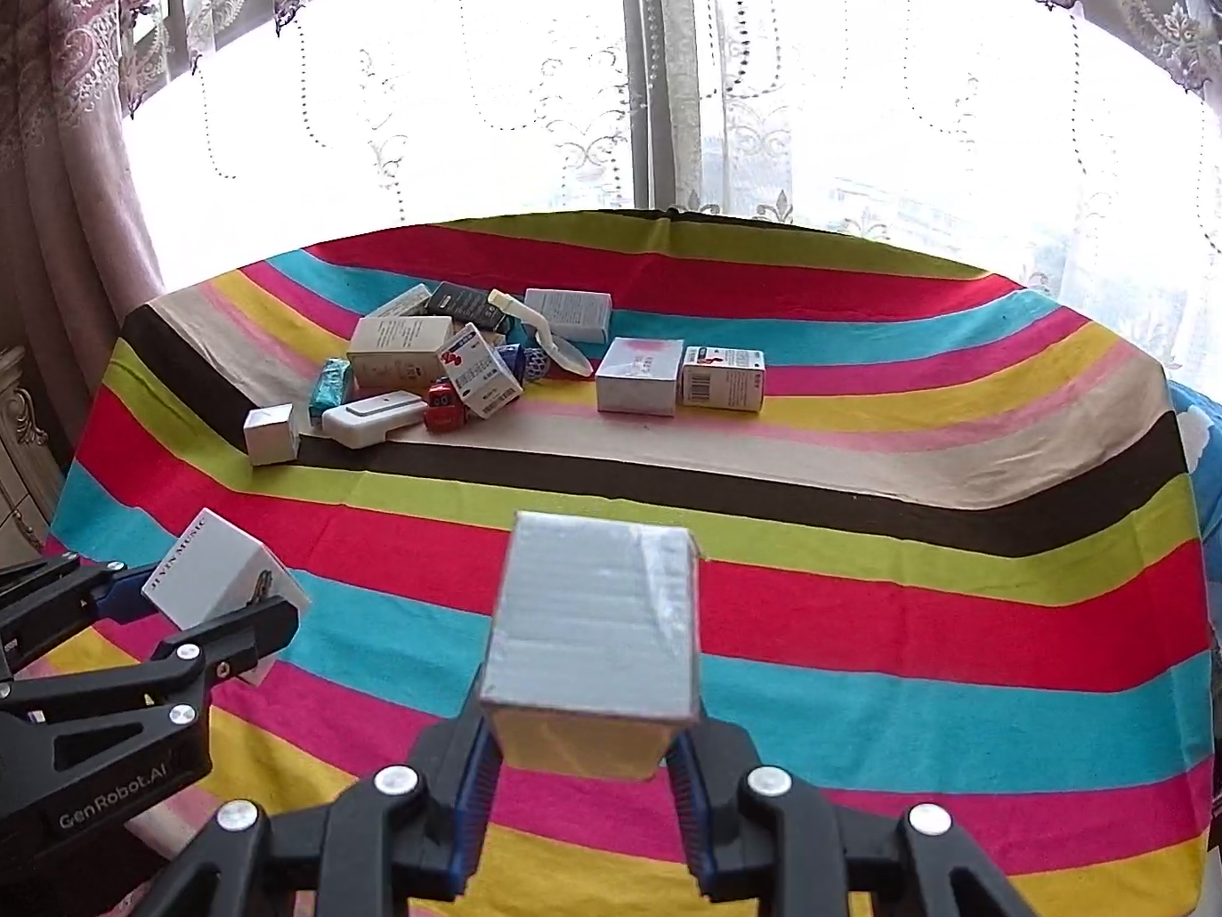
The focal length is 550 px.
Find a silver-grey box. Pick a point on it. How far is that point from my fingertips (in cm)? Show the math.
Where the fingertips would meet: pixel (585, 691), depth ≈ 12.9 cm
Silver-grey box: pixel (595, 626), depth ≈ 8.3 cm
Forward = object depth - fingertip depth = 8.3 - 12.9 = -4.6 cm
Right of the fingertips ≈ 0.1 cm
Down from the fingertips ≈ -2.3 cm
Total distance = sqrt(forward^2 + right^2 + down^2) = sqrt((-4.6)^2 + 0.1^2 + (-2.3)^2) = 5.1 cm
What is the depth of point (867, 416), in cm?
40.8
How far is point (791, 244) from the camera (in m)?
0.490
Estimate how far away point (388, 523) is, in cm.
35.5
